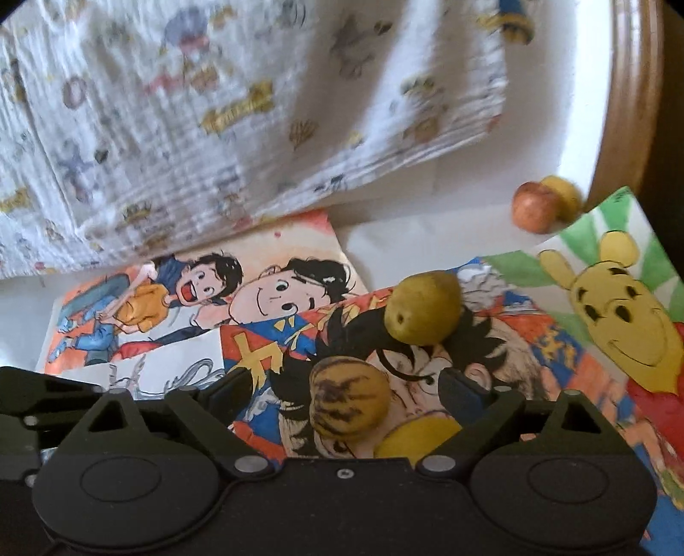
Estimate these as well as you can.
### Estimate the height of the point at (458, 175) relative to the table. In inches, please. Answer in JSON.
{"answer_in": 2.0}

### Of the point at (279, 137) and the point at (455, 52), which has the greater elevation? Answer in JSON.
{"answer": "point at (455, 52)"}

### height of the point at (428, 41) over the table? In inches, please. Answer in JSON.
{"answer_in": 8.5}

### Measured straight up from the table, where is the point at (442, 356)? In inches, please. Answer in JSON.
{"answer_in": 0.0}

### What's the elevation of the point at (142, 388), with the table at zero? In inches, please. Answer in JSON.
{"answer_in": 0.0}

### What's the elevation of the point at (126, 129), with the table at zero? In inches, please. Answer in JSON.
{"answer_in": 7.1}

